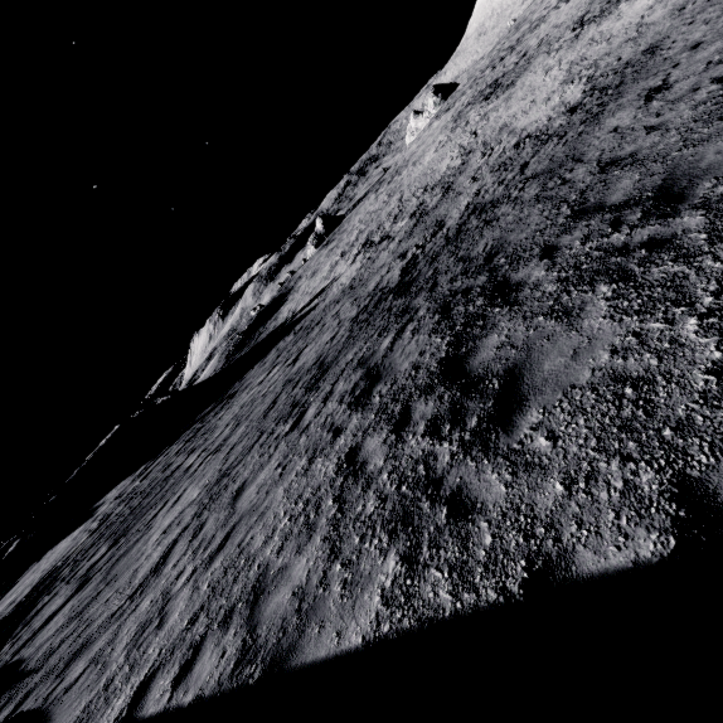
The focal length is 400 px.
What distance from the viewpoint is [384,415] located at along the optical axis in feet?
22.5

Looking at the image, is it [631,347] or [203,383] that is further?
[203,383]

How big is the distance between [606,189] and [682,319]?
510cm

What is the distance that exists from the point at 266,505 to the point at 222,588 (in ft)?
5.06

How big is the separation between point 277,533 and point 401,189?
45304mm

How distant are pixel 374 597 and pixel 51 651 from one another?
9.86m

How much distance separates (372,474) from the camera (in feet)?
18.5

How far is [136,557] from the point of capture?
437 inches

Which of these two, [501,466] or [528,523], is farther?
[501,466]

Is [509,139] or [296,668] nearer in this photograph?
[296,668]

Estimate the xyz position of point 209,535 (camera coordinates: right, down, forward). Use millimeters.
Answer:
(-3060, 3519, 8410)

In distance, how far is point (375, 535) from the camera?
179 inches

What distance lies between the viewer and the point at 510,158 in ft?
58.4

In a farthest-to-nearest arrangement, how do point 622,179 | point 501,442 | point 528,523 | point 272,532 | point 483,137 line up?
point 483,137, point 622,179, point 272,532, point 501,442, point 528,523

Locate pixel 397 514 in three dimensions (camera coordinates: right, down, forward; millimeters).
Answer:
(412, 1702, 4567)

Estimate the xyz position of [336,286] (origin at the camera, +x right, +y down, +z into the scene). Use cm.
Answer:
(-184, -588, 3114)

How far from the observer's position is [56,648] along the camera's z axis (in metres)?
9.39

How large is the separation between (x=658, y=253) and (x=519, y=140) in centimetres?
1750

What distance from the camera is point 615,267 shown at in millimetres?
5202

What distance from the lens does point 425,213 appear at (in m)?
24.7

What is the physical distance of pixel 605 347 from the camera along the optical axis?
13.7 feet

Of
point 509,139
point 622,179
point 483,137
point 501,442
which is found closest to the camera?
point 501,442

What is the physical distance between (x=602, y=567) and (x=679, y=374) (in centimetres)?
175
